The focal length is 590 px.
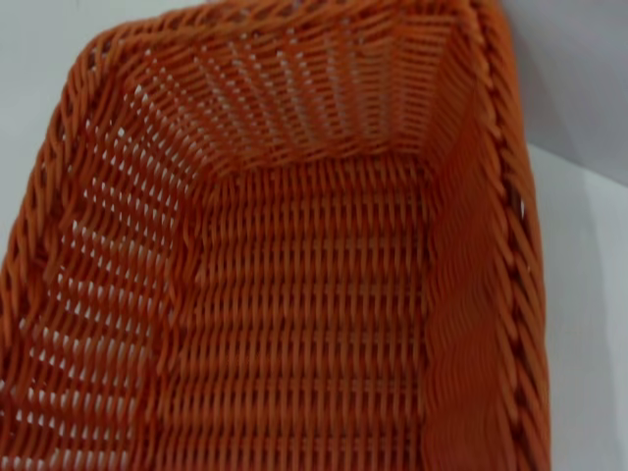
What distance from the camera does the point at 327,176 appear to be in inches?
12.22

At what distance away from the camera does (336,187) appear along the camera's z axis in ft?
1.006

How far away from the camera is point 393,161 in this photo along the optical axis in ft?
0.994
